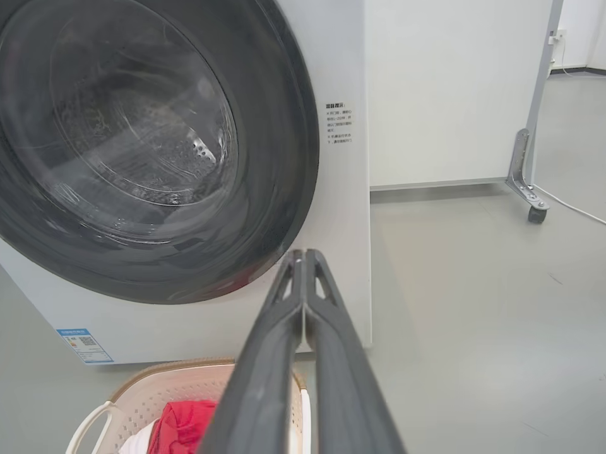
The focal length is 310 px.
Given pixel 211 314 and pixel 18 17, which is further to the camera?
pixel 211 314

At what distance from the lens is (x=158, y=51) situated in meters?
0.376

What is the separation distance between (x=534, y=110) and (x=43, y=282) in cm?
127.6

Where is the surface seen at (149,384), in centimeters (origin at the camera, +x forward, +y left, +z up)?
(47.6, 24.4, -25.1)

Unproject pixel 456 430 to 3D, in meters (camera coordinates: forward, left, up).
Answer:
(0.451, -0.245, -0.324)

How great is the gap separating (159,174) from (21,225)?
20.9 centimetres

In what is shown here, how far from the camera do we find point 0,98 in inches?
15.41

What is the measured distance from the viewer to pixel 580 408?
1.448 feet

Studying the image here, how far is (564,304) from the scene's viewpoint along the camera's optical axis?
62.8cm

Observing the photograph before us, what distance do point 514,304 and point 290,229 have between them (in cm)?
56.6

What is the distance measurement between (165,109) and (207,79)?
0.294 ft

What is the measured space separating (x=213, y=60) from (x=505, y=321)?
70.5 cm

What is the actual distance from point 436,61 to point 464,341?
2.463ft

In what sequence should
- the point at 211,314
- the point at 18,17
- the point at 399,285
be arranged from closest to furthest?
the point at 18,17 < the point at 211,314 < the point at 399,285

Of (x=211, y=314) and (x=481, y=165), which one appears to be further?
(x=481, y=165)

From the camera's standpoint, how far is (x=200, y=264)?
18.04 inches

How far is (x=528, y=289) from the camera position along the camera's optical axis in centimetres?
68.5

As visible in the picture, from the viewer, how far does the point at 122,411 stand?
0.441 meters

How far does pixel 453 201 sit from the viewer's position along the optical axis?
1.109 metres

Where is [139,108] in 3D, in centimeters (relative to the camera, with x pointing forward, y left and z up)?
(42.9, 21.8, 15.8)

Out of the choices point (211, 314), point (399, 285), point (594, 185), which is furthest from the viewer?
point (594, 185)

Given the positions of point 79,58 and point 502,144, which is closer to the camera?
point 79,58

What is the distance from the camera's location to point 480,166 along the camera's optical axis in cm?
100.0
